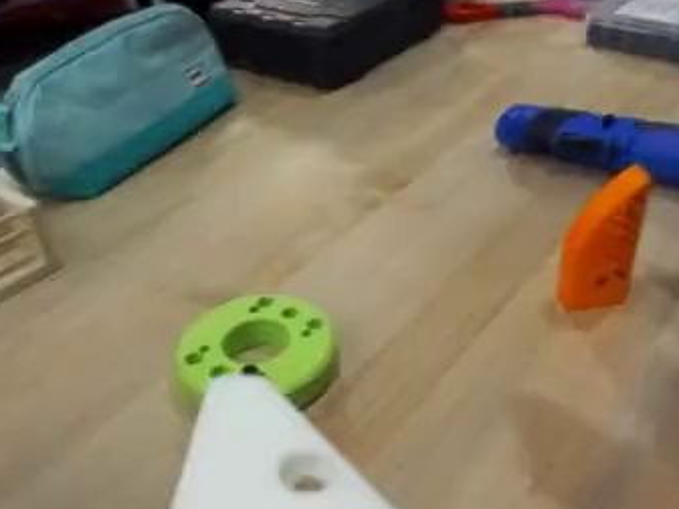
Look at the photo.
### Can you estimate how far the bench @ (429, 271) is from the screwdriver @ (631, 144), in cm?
The screwdriver @ (631, 144) and the bench @ (429, 271) sit about 19.6 centimeters from each other.

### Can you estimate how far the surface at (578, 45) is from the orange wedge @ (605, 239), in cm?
The orange wedge @ (605, 239) and the surface at (578, 45) sit about 47.0 centimeters from each other.

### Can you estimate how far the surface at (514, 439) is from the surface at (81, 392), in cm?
The surface at (81, 392) and the surface at (514, 439) sit about 23.9 centimeters from each other.

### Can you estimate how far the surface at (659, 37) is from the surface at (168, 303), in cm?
The surface at (168, 303) and the surface at (659, 37) sit about 58.1 centimeters from each other.

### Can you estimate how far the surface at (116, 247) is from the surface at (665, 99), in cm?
The surface at (665, 99) and the surface at (116, 247) sit about 51.1 centimeters from each other.

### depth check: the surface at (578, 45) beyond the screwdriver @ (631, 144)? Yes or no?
yes

